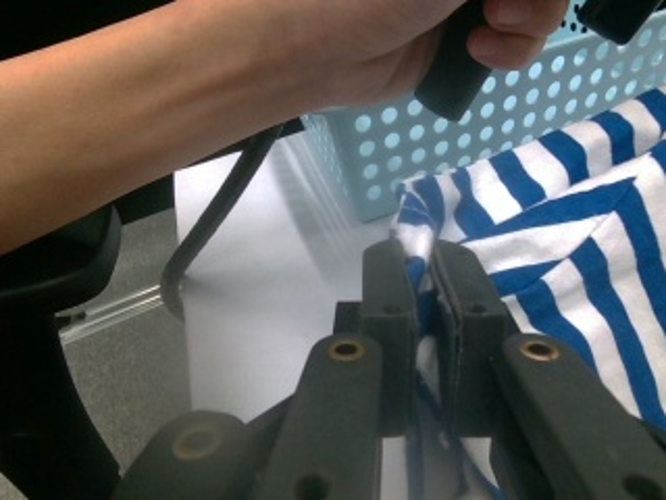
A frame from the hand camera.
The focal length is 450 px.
**Question:** Range to the basket at (558, 94)? Roughly is fine.
**Answer:** Approx. 26 centimeters.

**Question:** I want to know how far the surface at (363, 236) is from the camera. Roughly is fine.
**Answer:** Approx. 28 centimeters.

**Question:** The surface at (144, 294): less than 100 centimeters from camera? Reply YES or NO.
**Answer:** NO.

